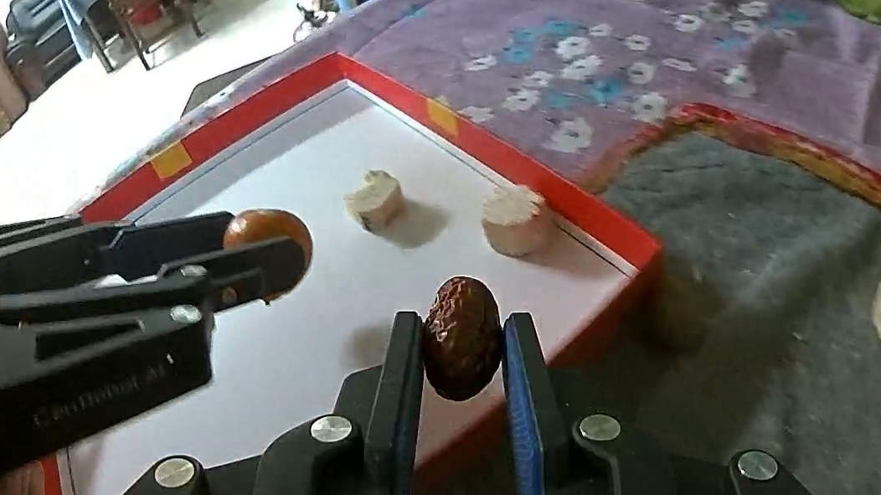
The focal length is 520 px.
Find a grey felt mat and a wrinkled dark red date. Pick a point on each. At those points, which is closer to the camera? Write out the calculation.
Grey felt mat: at (784, 258), depth ≈ 17.5 cm
Wrinkled dark red date: at (461, 339), depth ≈ 11.1 cm
Depths: 11.1 < 17.5
Closer: wrinkled dark red date
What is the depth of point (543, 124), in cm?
27.8
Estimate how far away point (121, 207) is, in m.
0.29
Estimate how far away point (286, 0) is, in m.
2.65
